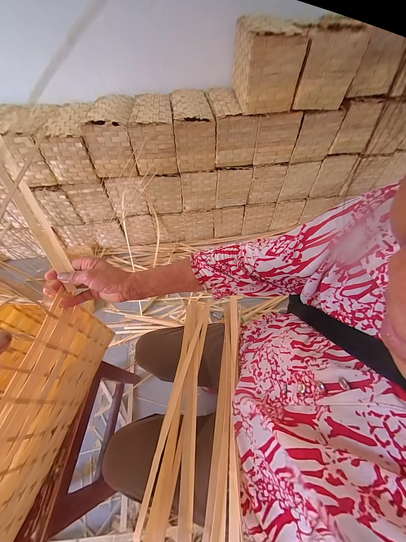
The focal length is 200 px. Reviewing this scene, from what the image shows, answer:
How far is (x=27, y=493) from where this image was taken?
33.3 centimetres

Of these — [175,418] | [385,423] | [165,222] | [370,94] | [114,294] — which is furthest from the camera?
[165,222]

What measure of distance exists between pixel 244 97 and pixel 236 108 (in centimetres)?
7.4

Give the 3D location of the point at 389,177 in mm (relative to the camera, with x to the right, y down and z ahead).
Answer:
(995, -496, 1042)

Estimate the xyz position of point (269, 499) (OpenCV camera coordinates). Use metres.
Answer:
(0.104, 0.356, 0.305)

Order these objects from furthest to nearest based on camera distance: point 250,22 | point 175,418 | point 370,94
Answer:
point 370,94
point 250,22
point 175,418

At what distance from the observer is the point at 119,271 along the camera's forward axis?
1.143 feet

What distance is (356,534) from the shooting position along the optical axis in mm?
130

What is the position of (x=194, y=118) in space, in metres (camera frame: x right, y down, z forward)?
(-0.034, -0.635, 0.817)

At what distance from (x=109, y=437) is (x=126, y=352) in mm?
351

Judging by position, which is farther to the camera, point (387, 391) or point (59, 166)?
point (59, 166)

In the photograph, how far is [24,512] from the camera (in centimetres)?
34.5

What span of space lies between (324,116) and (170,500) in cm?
120.8

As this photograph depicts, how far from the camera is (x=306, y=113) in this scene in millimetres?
764

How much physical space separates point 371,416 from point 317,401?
0.189 feet

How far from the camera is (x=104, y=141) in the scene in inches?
33.49

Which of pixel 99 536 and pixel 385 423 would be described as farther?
pixel 99 536

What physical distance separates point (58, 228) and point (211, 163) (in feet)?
3.07

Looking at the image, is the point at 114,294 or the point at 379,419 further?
the point at 114,294

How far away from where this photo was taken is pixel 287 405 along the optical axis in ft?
0.84

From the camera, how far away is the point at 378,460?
15.3cm

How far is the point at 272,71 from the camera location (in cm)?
65.1

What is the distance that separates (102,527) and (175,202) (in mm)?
1262
